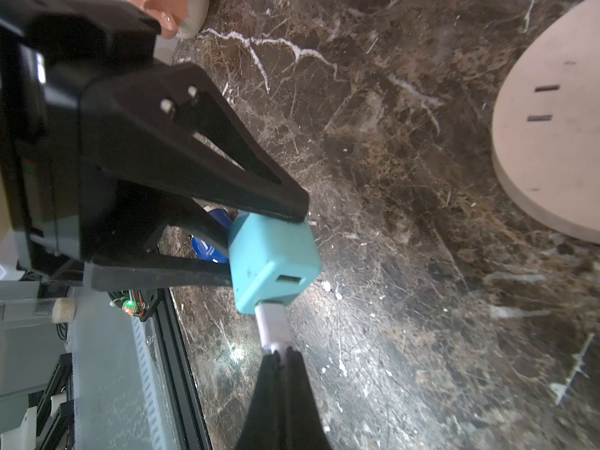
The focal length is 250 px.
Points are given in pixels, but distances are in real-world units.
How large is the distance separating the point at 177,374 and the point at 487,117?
0.397 metres

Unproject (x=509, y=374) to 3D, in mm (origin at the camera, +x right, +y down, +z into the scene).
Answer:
(107, 72, 138)

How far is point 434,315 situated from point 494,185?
0.257 feet

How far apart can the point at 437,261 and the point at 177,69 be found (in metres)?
0.169

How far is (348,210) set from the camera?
203 millimetres

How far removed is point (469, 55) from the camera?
16.6cm

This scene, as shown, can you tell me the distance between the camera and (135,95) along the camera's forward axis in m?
0.071

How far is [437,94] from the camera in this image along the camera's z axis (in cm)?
17.5

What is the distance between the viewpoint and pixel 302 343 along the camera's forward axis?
0.213 metres

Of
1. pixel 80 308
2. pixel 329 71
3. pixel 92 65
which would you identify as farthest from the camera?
pixel 80 308

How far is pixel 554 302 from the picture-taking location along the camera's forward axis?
0.433ft

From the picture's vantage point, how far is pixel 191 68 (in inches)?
4.11

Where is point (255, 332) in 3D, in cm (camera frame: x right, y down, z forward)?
(-4.5, 9.9, 24.7)

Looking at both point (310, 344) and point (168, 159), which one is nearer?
point (168, 159)

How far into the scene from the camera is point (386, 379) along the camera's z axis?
0.172 m

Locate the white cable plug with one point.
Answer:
[273, 323]

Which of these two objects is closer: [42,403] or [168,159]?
[168,159]

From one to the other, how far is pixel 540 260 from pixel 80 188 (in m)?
0.204
